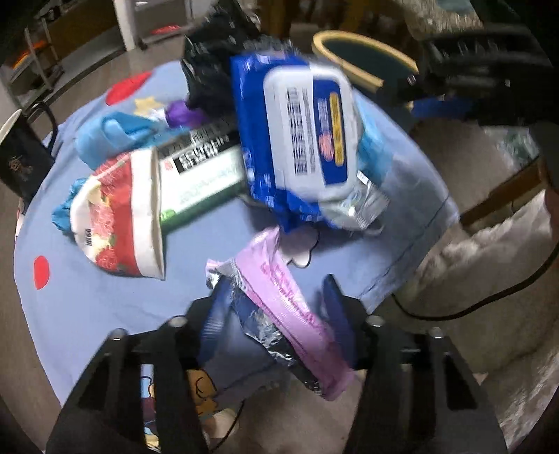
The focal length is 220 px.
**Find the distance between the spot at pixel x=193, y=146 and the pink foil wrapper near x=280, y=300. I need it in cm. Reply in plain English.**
The pink foil wrapper near x=280, y=300 lies at a distance from the spot at pixel x=193, y=146 of about 13.7 centimeters.

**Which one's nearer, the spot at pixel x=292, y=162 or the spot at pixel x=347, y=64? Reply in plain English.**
Between the spot at pixel x=347, y=64 and the spot at pixel x=292, y=162, the nearer to the camera turns out to be the spot at pixel x=292, y=162.

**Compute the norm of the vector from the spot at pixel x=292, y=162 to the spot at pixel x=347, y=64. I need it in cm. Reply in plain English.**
The straight-line distance between the spot at pixel x=292, y=162 and the spot at pixel x=347, y=64 is 22.3 centimeters.

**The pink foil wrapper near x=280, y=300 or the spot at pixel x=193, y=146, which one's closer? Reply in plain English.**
Between the spot at pixel x=193, y=146 and the pink foil wrapper near x=280, y=300, the one that comes first in depth is the pink foil wrapper near x=280, y=300.

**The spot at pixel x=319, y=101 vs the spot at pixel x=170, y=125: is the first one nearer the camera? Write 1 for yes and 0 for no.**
1

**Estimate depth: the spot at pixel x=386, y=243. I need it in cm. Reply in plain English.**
The spot at pixel x=386, y=243 is at a depth of 15.9 centimeters.

